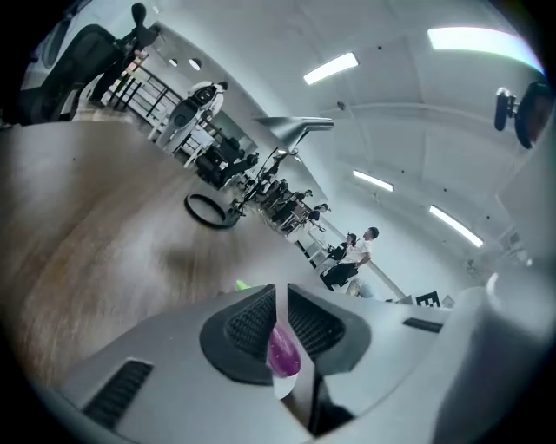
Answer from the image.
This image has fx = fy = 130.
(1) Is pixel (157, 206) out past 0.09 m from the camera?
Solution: Yes
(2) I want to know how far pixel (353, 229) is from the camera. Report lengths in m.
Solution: 3.83 m
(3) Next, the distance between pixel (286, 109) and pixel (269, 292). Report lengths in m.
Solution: 4.11 m
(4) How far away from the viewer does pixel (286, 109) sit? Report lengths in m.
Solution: 2.87 m
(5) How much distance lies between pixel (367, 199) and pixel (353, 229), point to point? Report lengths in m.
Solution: 1.21 m
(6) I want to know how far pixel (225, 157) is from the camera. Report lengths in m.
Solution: 2.43 m
